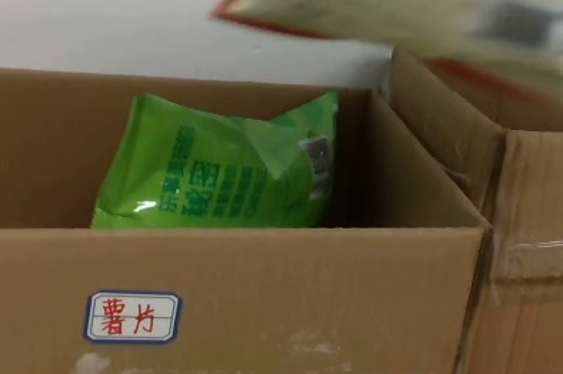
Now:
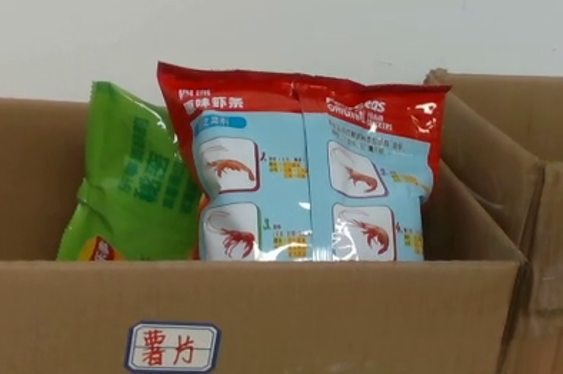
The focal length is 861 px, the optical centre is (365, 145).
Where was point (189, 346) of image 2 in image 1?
[149, 315]
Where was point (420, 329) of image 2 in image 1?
[384, 297]
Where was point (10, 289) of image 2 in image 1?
out of view
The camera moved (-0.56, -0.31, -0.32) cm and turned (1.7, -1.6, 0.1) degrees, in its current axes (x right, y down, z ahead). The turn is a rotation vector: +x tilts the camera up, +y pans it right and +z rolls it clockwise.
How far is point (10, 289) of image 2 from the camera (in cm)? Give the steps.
Match in image 1: out of view, so can't triangulate
Depth by eye ≈ 34.9 cm
